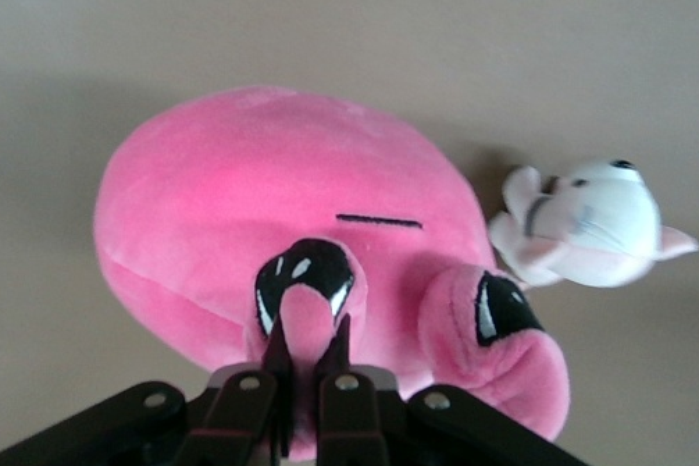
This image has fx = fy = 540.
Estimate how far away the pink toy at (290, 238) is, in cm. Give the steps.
Physical size ≈ 15.6 cm
Edge pixels: (97, 200), (513, 284)
Apparent size = √((513 − 97)² + (284 − 200)²) = 424 px
Depth = focal length × physical size / apparent size = 540 × 15.6 / 424 = 19.9 cm
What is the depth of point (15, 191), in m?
0.496
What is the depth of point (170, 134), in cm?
21.4
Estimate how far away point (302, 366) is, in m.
0.132
